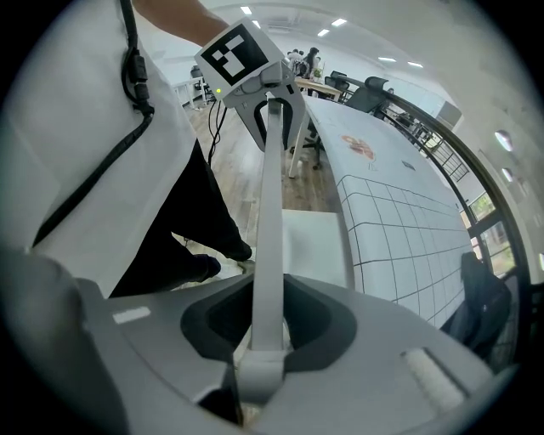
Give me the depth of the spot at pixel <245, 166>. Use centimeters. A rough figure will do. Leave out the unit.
135
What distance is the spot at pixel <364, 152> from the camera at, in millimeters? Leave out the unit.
335
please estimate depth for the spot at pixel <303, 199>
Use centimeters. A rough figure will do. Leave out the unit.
117
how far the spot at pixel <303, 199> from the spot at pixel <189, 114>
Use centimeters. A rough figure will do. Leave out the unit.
322
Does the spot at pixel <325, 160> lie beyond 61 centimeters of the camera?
Yes.
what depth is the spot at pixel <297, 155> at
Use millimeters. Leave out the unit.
1063
